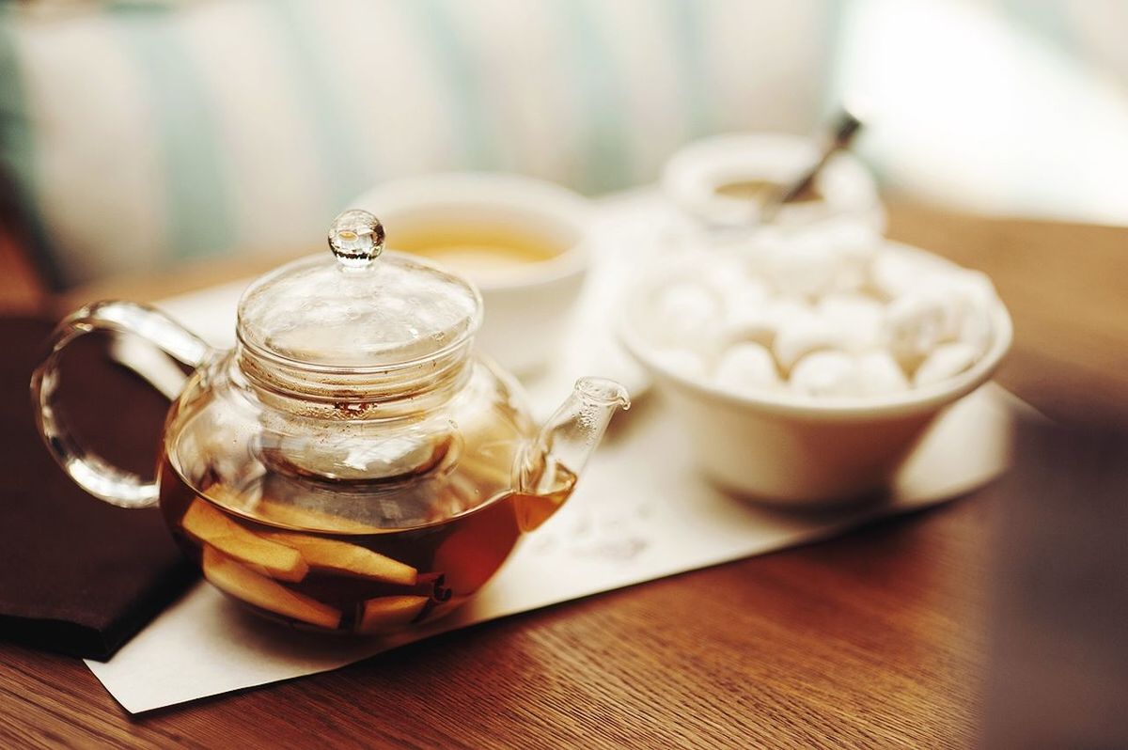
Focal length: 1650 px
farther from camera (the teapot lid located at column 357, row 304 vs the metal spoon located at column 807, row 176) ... the metal spoon
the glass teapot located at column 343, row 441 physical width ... 163 millimetres
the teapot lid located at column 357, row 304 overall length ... 72 millimetres
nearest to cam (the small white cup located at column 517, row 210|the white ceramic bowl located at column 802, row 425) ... the white ceramic bowl
